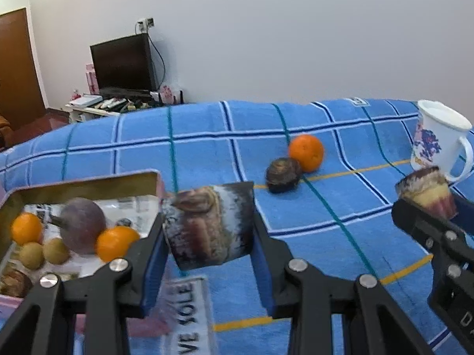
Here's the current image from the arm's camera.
The distance from the dark brown fruit at (284,173) to the blue checked cloth at (227,141) is 91mm.
A grasp on the dark brown fruit at (284,173) requires a jaw opening of about 42mm.
The camera depth at the dark brown fruit at (284,173) is 259mm.
